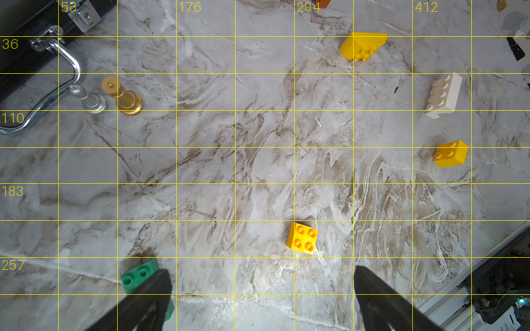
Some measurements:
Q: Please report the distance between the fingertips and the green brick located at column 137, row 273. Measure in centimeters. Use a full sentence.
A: The green brick located at column 137, row 273 is located 18.0 cm from the end effector's fingertips.
